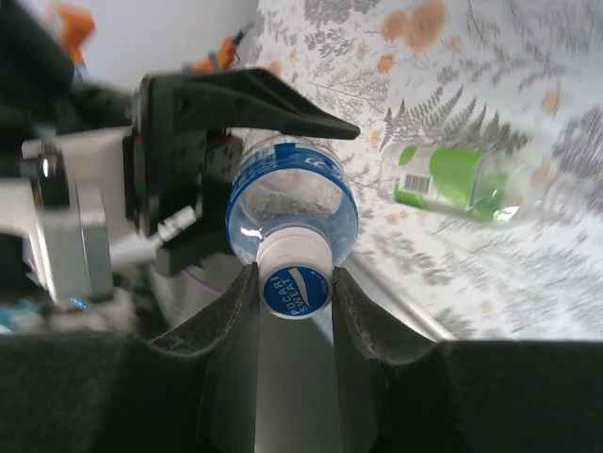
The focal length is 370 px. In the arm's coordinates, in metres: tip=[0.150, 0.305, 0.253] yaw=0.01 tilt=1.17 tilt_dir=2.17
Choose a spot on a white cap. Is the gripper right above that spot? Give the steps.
White cap: pixel (294, 255)
Spot straight below the gripper: (298, 272)
Gap right in the image: about 0.010 m
Gap up in the image: about 0.008 m
Image right, in the arm's axes = (cos(yaw), sin(yaw)) = (cos(0.01), sin(0.01)) = (1.000, 0.010)
Image up, in the arm's axes = (-sin(yaw), cos(yaw)) = (-0.010, 1.000)
Move = gap right * image right + gap up * image up = 0.010 * (1.000, 0.010) + 0.008 * (-0.010, 1.000) = (0.010, 0.008) m
Target = tip + move = (0.150, 0.305) + (0.010, 0.008) = (0.160, 0.313) m
Length of the move = sqrt(0.010^2 + 0.008^2) = 0.013 m
Lined up (within 0.02 m)? 0.013 < 0.02, so yes
